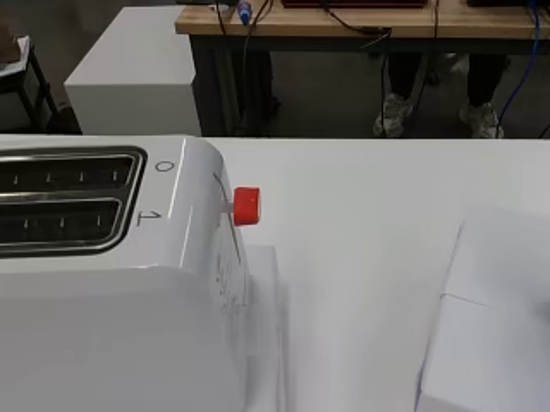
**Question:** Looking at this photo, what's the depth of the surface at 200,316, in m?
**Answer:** Maybe 0.332 metres.

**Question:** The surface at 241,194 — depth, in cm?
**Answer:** The camera is 40.4 centimetres from the surface at 241,194.

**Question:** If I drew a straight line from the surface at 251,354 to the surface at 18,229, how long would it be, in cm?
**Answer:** Roughly 21.4 centimetres in a straight line.

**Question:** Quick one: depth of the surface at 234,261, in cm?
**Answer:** Depth: 42.5 centimetres.

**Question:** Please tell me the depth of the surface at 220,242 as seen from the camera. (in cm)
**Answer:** It's 37.3 centimetres away.

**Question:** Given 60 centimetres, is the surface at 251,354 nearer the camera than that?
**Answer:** Yes.

